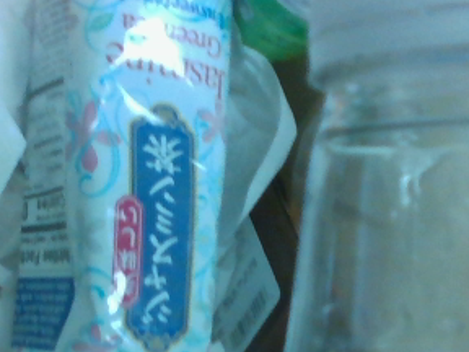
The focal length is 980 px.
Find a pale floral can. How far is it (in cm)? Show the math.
Pixel: (131, 51)
Edge pixels: (29, 176), (222, 188)
Apparent size = √((222 - 29)² + (188 - 176)²) = 193 px
Real size ≈ 6.0 cm
Depth = focal length · real size / apparent size = 980 · 6.0 / 193 = 30.5 cm
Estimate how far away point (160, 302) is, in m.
0.290
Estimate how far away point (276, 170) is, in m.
0.333
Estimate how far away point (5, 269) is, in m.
0.328
